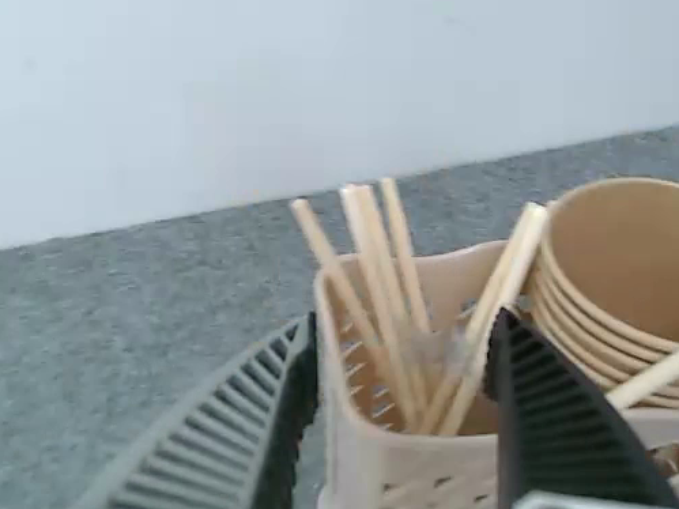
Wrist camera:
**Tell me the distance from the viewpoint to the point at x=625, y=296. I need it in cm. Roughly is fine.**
23 centimeters

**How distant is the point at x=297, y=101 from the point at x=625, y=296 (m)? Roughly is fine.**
0.26 meters

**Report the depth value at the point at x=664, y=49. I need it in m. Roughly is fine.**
0.51 meters

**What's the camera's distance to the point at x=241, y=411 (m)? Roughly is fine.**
0.10 meters

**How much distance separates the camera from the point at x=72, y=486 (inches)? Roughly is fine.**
13 inches

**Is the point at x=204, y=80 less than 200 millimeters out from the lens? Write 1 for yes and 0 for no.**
0

